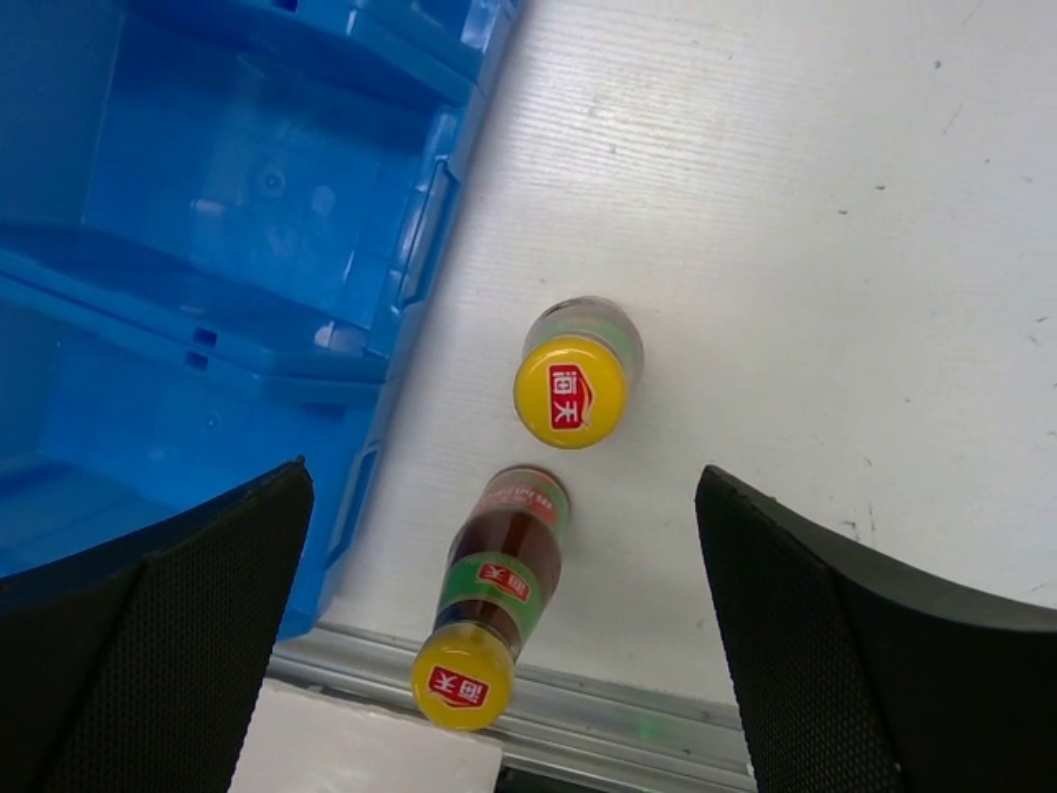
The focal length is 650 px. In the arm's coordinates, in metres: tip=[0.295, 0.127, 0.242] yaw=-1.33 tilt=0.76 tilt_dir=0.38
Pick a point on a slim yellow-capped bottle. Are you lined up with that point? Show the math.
Slim yellow-capped bottle: pixel (585, 356)
Going straight down, the gripper lands at: (526, 442)
Error right in the image ≈ 0.017 m
Error up in the image ≈ 0.026 m
Image right, in the arm's axes = (cos(yaw), sin(yaw)) = (cos(-1.33), sin(-1.33)) = (0.238, -0.971)
Image up, in the arm's axes = (-sin(yaw), cos(yaw)) = (0.971, 0.238)
Move = error right · image right + error up · image up = 0.017 · (0.238, -0.971) + 0.026 · (0.971, 0.238) = (0.029, -0.010) m
New position = tip + move = (0.295, 0.127) + (0.029, -0.010) = (0.324, 0.117) m
Length of the move = √(0.029² + (-0.010)²) = 0.031 m
Lined up (within 0.02 m)? 0.031 ≥ 0.02, so no
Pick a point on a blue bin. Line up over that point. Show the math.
Blue bin: pixel (233, 174)
Going straight down, the gripper lands at: (526, 442)
Error right in the image ≈ -0.199 m
Error up in the image ≈ 0.120 m
Image right, in the arm's axes = (cos(yaw), sin(yaw)) = (cos(-1.33), sin(-1.33)) = (0.238, -0.971)
Image up, in the arm's axes = (-sin(yaw), cos(yaw)) = (0.971, 0.238)
Move = error right · image right + error up · image up = -0.199 · (0.238, -0.971) + 0.120 · (0.971, 0.238) = (0.069, 0.222) m
New position = tip + move = (0.295, 0.127) + (0.069, 0.222) = (0.364, 0.349) m
Length of the move = √(0.069² + 0.222²) = 0.232 m
Lined up already (within 0.02 m)? 0.232 ≥ 0.02, so no
